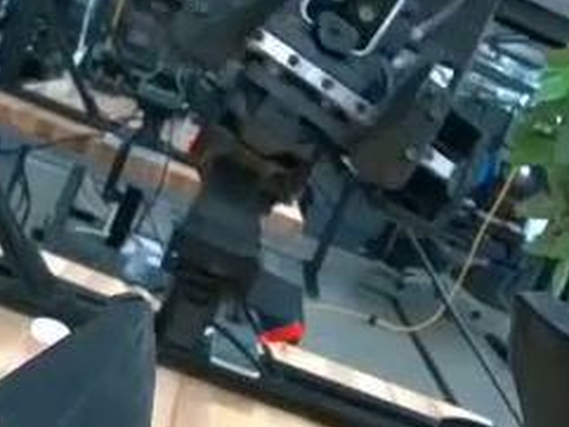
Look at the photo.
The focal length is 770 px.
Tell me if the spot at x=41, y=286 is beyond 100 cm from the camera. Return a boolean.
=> False
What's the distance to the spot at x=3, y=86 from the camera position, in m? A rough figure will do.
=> About 1.79 m
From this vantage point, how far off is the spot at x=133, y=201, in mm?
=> About 1673 mm
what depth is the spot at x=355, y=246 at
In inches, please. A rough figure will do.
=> About 197 in
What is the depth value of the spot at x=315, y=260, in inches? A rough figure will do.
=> About 185 in
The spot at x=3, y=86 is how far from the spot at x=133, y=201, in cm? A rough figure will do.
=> About 44 cm
